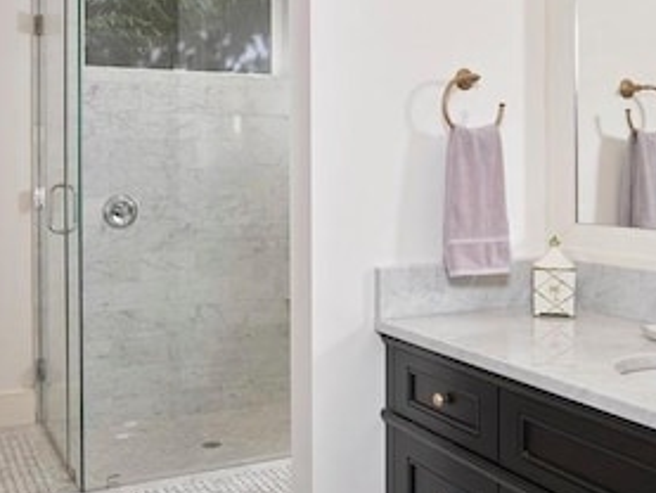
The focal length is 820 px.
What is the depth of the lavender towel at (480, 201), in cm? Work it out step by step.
Edges: (476, 126), (476, 279)
Physical size ≈ 38.5 cm
Size in pixels = 279 - 126 = 153 px
Depth = focal length * physical size / size in pixels = 820 * 38.5 / 153 = 206.3 cm
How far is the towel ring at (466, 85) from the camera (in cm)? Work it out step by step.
Edges: (440, 104), (506, 104)
Physical size ≈ 17.1 cm
Size in pixels = 506 - 440 = 66 px
Depth = focal length * physical size / size in pixels = 820 * 17.1 / 66 = 212.5 cm
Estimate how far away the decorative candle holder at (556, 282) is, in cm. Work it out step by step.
Edges: (554, 235), (553, 317)
Physical size ≈ 20.5 cm
Size in pixels = sqrt((554 - 553)^2 + (317 - 235)^2) = 82 px
Depth = focal length * physical size / size in pixels = 820 * 20.5 / 82 = 205.0 cm
